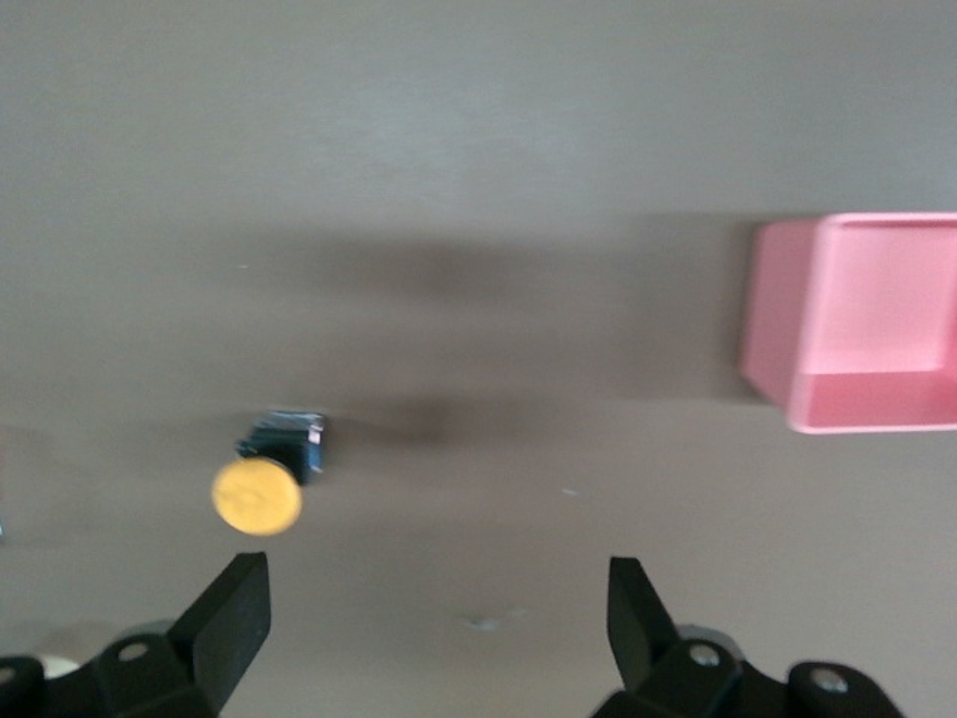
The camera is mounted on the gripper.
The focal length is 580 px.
If the yellow button were picked up and set down at the pink box at pixel (853, 305), it would have traveled across the image to the right.
Vertical direction in the photo, the pink box at pixel (853, 305) to the yellow button: down.
